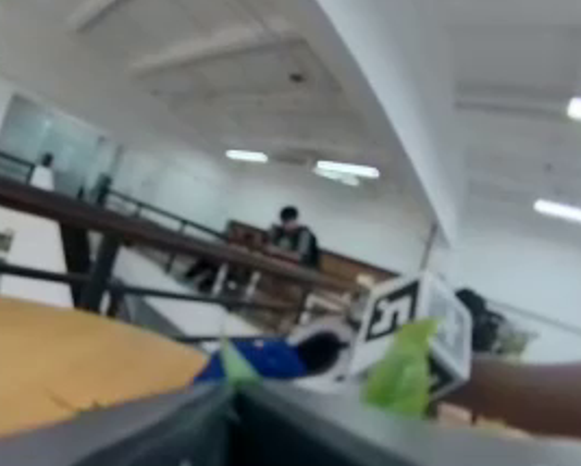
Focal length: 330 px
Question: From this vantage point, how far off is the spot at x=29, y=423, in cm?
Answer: Relative to the camera, the spot at x=29, y=423 sits at a depth of 31.1cm.

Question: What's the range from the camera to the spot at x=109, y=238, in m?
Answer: In this image, the depth of the spot at x=109, y=238 is roughly 0.886m.

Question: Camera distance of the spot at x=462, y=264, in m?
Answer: In camera coordinates, the spot at x=462, y=264 has a depth of 5.701m.

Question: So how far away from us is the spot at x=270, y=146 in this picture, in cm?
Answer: The distance from the camera to the spot at x=270, y=146 is 702.5cm.

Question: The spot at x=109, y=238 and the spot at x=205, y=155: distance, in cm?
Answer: Straight-line distance, the spot at x=109, y=238 to the spot at x=205, y=155: 749.6cm.

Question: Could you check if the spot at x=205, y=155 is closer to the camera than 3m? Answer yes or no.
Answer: no

